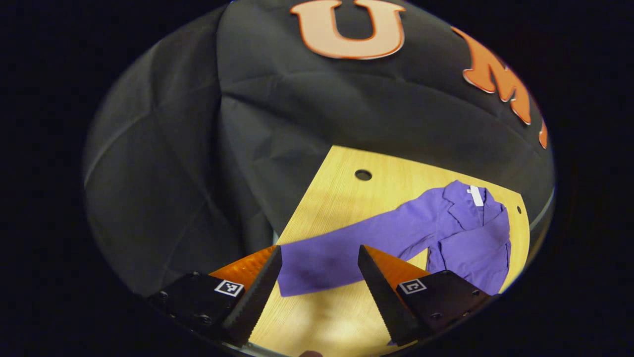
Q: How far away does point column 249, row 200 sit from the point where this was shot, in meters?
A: 0.719 m
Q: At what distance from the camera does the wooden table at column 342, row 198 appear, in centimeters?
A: 40.3 cm
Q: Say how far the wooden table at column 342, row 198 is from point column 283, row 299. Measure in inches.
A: 12.0 in
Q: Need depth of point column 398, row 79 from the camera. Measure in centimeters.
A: 29.0 cm
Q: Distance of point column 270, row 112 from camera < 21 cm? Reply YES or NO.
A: NO
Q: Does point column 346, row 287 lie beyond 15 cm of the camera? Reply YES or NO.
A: YES
